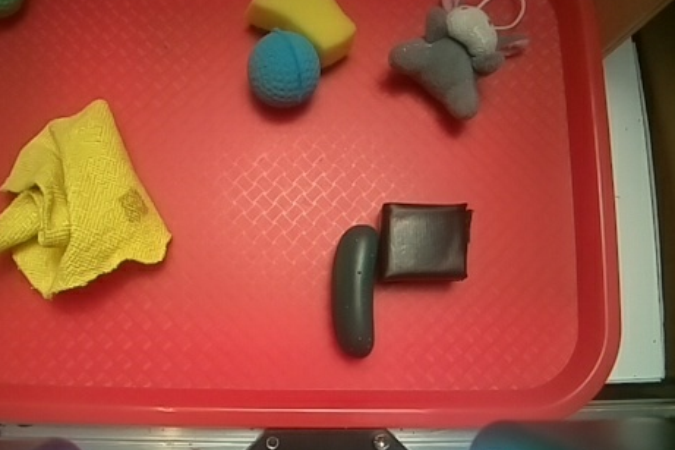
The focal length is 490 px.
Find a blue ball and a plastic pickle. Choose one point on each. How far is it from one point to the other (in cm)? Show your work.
Blue ball: pixel (286, 66), depth ≈ 26.2 cm
Plastic pickle: pixel (356, 290), depth ≈ 25.5 cm
Offset in the image plane ≈ 12.8 cm
Depth offset = 26.2 - 25.5 = 0.7 cm
Distance = √(offset in the image plane² + depth offset²) = √(12.8² + 0.7²) = 12.8 cm
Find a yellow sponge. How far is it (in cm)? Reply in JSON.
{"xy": [303, 8], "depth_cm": 26.8}
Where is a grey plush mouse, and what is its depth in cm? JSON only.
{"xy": [454, 54], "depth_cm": 25.7}
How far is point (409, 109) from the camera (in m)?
0.284
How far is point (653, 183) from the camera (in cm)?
28.4
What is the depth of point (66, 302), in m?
0.282
